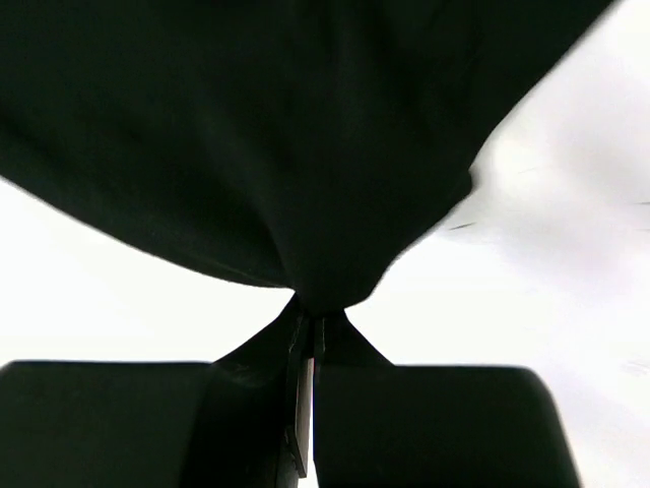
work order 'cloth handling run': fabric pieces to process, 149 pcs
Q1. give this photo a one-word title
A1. grip

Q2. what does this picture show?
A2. a dark gripper is pinching a piece of black fabric over a bright white surface.

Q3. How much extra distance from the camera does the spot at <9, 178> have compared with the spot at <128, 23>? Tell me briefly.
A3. That's about 1.6 inches.

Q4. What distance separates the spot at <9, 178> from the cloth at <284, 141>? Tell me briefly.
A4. Close to 5.9 inches.

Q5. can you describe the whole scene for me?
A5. a piece of very dark cloth fills the top of the view and narrows to a point where two dark gripper fingers meet it. the background is bright white and washed out, with a few faint grey shadows and thin dark marks on the right.

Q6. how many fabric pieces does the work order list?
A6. the work order lists 149 pcs.

